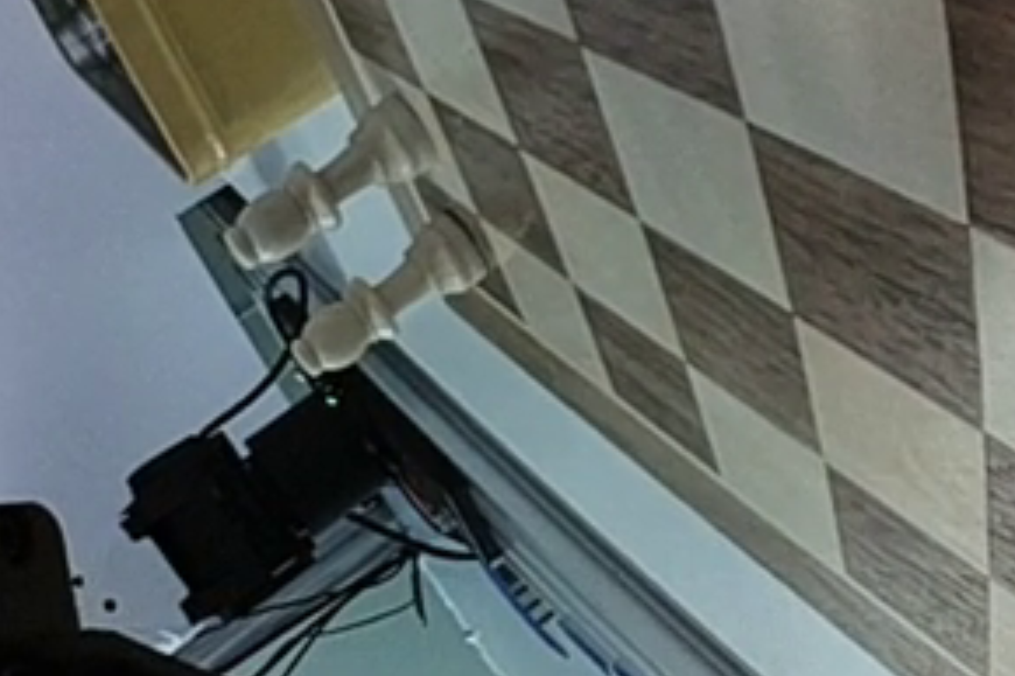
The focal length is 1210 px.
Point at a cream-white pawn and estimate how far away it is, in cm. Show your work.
Location: (393, 145)
Edge pixels: (229, 243), (420, 127)
Size in pixels = sqrt((420 - 229)^2 + (243 - 127)^2) = 223 px
Physical size ≈ 4.2 cm
Depth = focal length * physical size / size in pixels = 1210 * 4.2 / 223 = 22.8 cm
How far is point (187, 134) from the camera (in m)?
0.29
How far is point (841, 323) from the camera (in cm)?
13.8
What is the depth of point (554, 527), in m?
0.47
